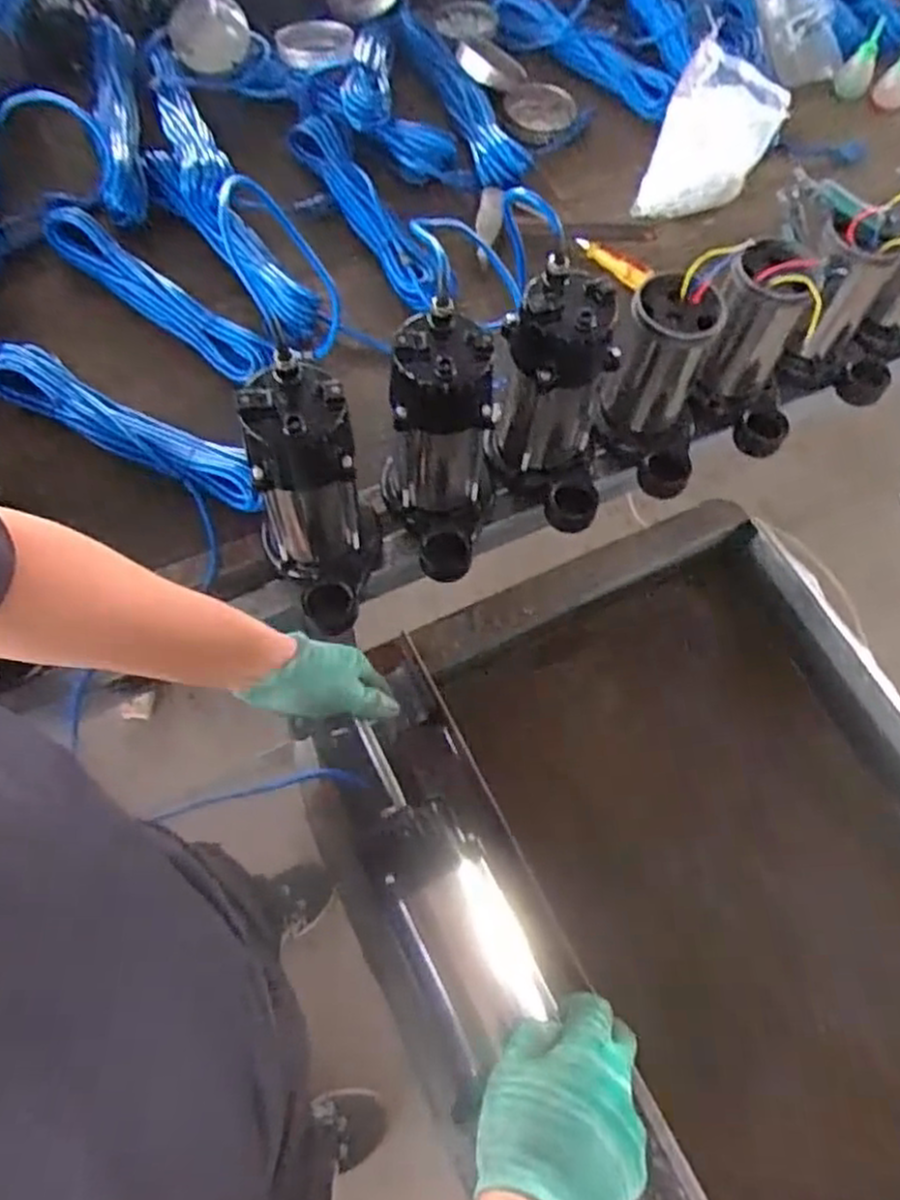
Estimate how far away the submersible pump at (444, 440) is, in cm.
76.0
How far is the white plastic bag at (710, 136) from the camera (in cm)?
101.2
